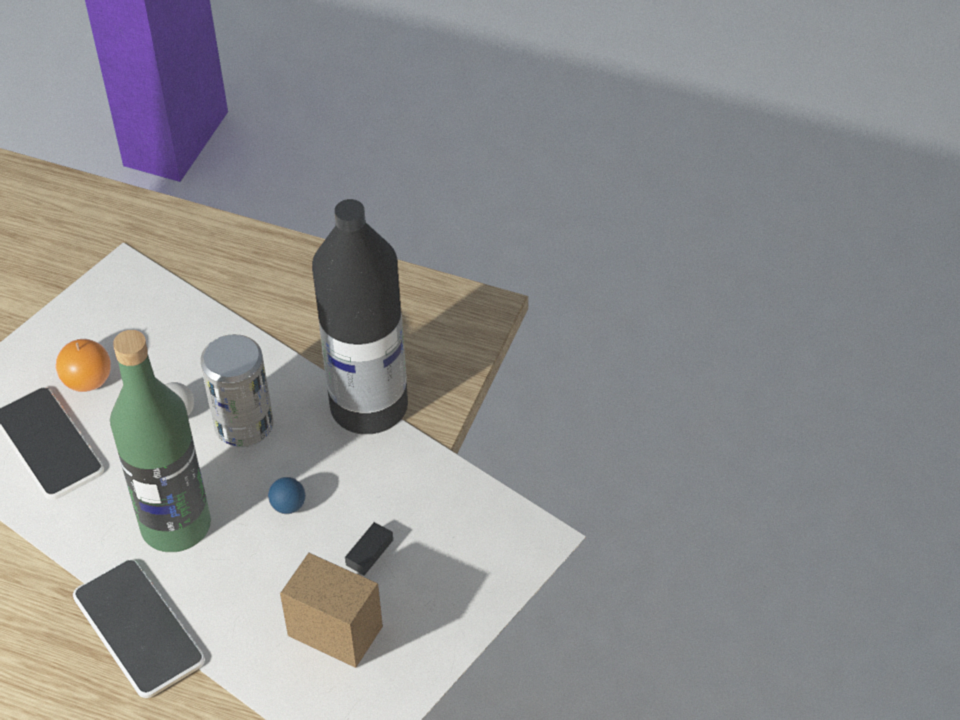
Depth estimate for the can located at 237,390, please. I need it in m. around 1.95 meters
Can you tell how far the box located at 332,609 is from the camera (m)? around 1.80 meters
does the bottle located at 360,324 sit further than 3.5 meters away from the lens no
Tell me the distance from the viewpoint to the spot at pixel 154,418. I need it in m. around 1.79 meters
